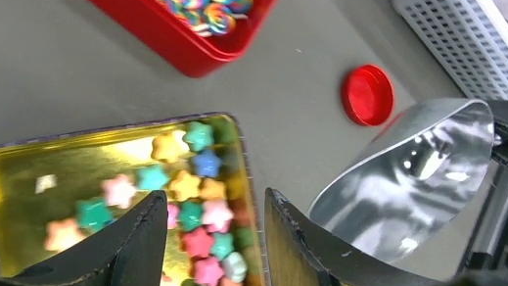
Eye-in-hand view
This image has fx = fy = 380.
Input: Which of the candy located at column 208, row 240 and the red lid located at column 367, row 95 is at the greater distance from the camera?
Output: The red lid
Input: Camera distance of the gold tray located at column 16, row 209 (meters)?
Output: 0.256 meters
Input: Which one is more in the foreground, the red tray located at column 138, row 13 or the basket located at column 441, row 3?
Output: The red tray
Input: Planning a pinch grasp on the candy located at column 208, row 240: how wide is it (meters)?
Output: 0.023 meters
